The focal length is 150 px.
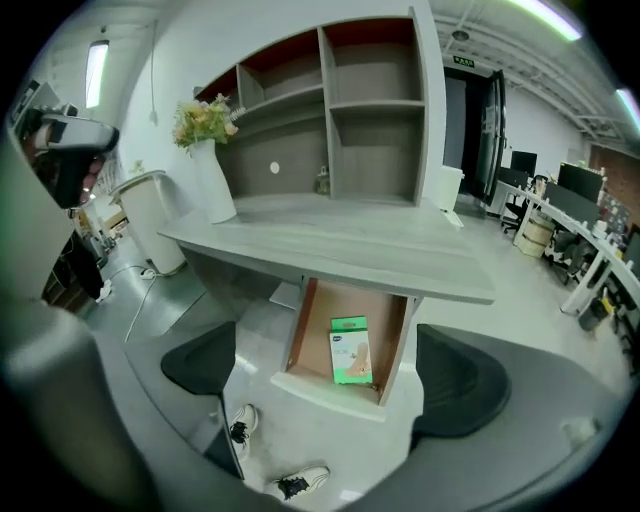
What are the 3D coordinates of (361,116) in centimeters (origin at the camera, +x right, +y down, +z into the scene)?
(12.2, -42.4, 36.5)

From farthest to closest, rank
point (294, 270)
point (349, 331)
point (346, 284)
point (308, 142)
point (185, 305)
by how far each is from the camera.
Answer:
point (185, 305), point (308, 142), point (349, 331), point (294, 270), point (346, 284)

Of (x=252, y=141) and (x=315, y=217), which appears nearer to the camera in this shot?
(x=315, y=217)

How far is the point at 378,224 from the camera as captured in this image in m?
0.288

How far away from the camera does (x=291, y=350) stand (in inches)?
9.66

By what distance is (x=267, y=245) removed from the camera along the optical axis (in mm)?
252

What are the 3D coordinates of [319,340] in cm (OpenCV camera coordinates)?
(-0.5, 18.1, 28.4)

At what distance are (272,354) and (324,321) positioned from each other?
0.668 metres

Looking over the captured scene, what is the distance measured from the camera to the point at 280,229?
30.4 cm

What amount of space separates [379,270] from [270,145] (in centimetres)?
65.5

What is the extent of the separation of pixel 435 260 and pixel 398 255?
2.13 inches

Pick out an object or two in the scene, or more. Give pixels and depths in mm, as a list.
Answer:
- grey desk (330, 244): 237 mm
- open wooden drawer (309, 331): 296 mm

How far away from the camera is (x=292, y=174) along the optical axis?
57.8 centimetres

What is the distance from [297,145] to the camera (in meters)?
0.502

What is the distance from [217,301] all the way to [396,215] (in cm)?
93.3

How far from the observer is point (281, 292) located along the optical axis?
0.716 meters

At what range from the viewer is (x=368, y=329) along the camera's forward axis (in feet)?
0.871

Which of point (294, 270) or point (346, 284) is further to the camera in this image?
point (294, 270)
